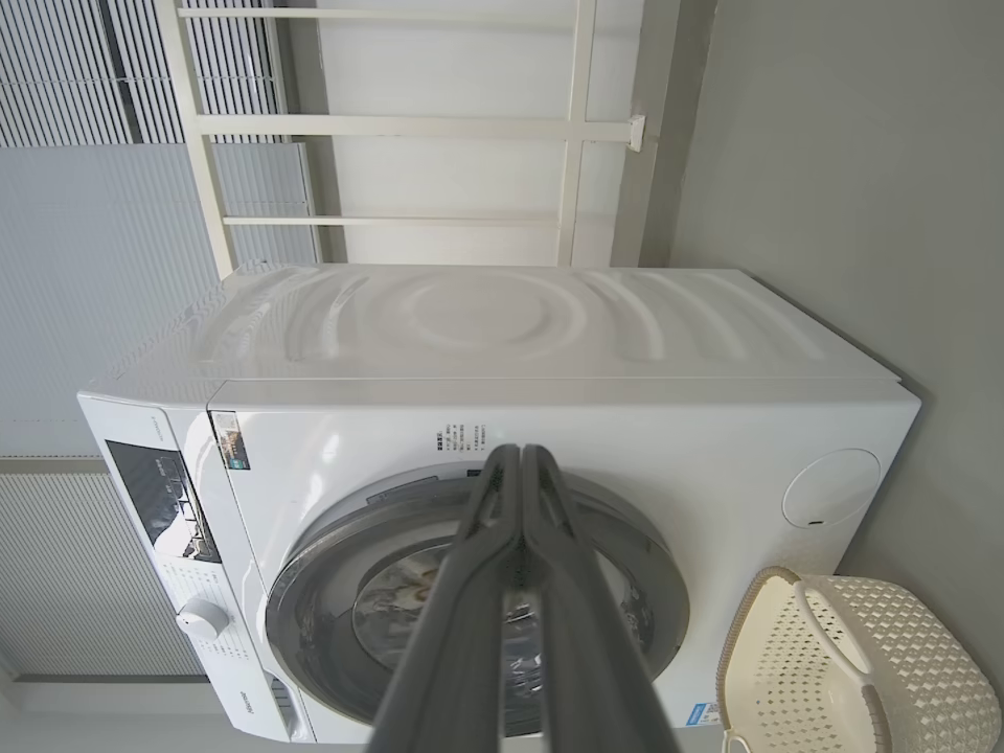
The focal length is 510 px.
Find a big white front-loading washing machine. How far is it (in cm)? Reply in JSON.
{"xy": [303, 416], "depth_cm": 43.4}
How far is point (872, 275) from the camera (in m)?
0.555
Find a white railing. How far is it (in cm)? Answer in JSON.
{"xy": [573, 129], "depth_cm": 97.3}
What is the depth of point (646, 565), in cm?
49.2
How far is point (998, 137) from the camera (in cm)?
40.7
